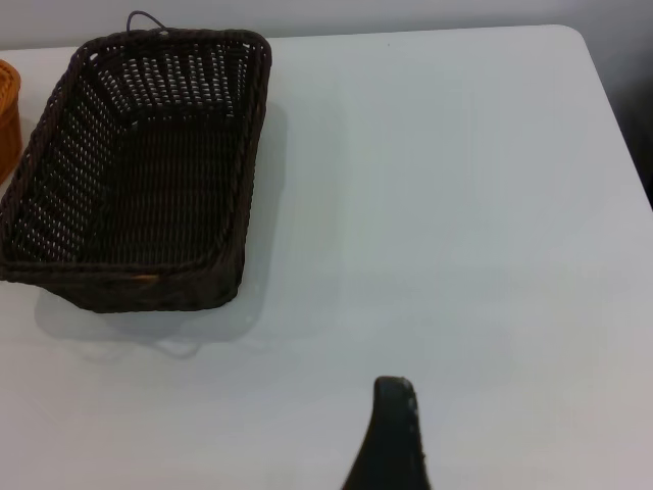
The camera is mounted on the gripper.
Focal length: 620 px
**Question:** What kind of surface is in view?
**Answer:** A smooth white tabletop

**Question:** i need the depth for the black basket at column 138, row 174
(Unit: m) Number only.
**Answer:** 0.620

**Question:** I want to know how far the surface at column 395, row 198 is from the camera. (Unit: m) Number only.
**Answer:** 0.594

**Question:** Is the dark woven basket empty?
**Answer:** Yes, the dark woven basket is empty.

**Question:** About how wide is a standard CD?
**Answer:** A standard CD is about 12 centimetres across.

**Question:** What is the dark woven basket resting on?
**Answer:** The dark woven basket is resting on a white table.

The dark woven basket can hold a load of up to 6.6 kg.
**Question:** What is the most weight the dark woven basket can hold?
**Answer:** 6.6 kg

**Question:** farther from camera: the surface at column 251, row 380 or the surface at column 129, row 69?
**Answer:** surface at column 129, row 69

